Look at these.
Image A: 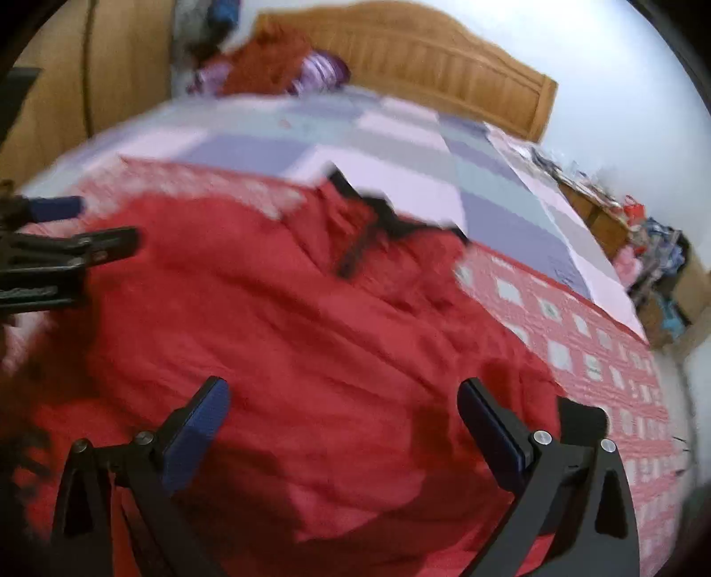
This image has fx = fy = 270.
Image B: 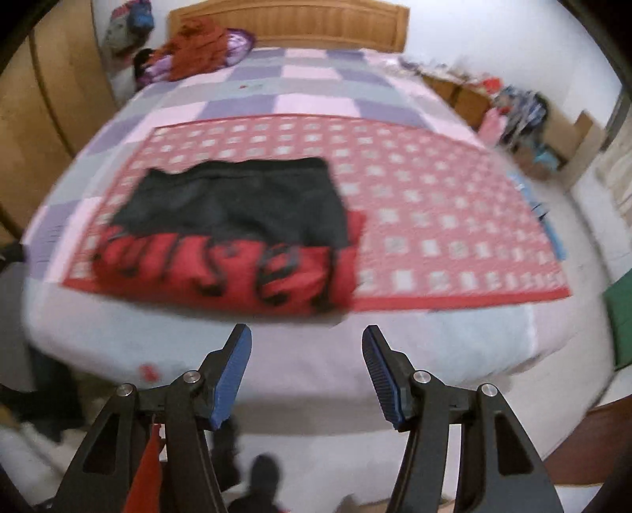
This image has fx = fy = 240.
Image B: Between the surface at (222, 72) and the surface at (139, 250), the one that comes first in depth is the surface at (139, 250).
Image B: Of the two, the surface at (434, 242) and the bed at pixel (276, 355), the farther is the surface at (434, 242).
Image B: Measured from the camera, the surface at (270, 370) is 33.3 cm away.
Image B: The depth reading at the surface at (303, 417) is 30.2 cm.
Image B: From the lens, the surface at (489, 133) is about 160.5 cm away.
